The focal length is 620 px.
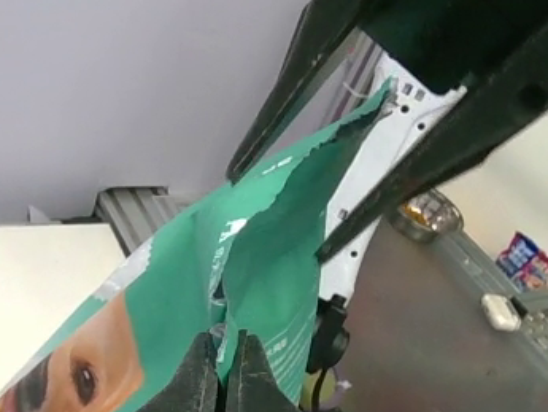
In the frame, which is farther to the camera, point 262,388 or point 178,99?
point 178,99

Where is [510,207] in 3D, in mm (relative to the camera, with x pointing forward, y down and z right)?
(2336, 10, 876)

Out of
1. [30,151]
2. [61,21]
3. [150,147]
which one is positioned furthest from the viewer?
[150,147]

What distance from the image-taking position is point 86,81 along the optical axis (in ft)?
2.133

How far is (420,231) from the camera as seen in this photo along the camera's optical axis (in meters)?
0.945

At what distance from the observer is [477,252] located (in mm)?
984

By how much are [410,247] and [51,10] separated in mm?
589

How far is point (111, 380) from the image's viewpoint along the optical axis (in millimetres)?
170

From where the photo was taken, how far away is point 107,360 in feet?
0.571

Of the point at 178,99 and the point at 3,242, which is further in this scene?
the point at 178,99

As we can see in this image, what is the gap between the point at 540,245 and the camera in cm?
225.2

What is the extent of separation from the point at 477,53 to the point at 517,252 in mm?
2181

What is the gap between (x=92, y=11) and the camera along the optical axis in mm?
609

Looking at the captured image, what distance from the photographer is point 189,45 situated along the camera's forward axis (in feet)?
2.271

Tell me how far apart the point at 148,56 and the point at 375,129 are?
30.3 centimetres

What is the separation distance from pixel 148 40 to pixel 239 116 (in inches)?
6.71

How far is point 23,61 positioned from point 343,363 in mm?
446

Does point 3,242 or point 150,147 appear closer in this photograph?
point 3,242

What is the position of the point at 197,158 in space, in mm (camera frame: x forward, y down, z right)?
(800, -59, -98)

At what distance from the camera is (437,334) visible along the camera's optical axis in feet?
2.559

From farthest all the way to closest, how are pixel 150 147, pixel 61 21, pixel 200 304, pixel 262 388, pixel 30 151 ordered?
pixel 150 147 → pixel 30 151 → pixel 61 21 → pixel 200 304 → pixel 262 388

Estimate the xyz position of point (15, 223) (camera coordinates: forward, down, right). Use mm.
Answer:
(699, 20, -295)
